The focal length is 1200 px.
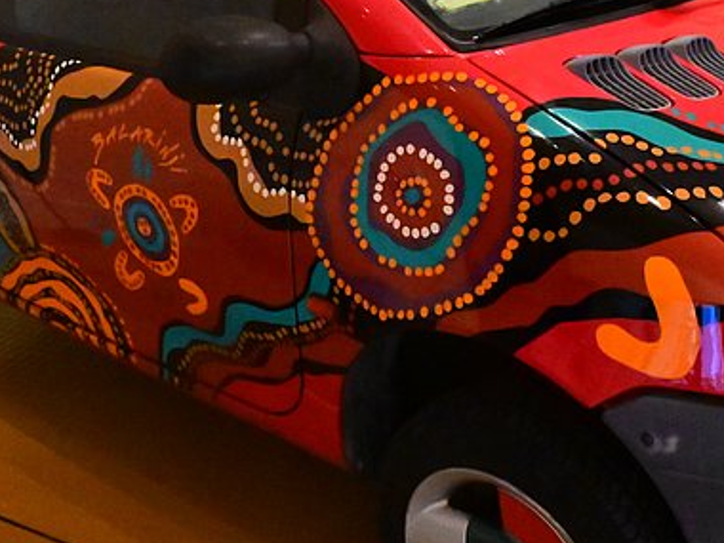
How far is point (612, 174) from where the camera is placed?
1350 millimetres

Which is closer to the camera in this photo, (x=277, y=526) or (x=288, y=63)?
(x=288, y=63)

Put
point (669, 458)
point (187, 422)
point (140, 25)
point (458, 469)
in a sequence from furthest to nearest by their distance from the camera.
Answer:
point (187, 422) → point (140, 25) → point (458, 469) → point (669, 458)

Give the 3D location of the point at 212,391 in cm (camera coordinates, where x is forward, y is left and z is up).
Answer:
(191, 23, -18)

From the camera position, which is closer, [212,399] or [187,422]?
[212,399]

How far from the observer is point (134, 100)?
5.95 ft

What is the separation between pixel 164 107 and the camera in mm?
1768

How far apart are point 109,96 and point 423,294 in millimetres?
659

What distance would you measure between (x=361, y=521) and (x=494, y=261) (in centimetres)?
87

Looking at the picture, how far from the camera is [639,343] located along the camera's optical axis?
1.33m

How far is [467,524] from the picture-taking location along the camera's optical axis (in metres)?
1.62

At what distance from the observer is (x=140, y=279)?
75.7 inches

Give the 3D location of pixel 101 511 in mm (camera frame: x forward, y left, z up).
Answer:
(2261, 469, -430)

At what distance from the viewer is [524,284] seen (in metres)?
1.40

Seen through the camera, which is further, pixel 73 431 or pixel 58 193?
pixel 73 431

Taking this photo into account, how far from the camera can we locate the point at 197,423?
8.08ft

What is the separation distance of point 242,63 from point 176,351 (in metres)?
0.59

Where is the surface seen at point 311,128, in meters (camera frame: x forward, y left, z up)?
(1.59, 0.07, 0.19)

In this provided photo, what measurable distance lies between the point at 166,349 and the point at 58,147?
371 millimetres

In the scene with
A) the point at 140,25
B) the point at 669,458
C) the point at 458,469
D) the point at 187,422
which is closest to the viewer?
the point at 669,458

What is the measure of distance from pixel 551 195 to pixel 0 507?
1.40m

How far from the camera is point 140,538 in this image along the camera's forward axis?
2.18m

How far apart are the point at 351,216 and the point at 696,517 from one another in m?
0.55
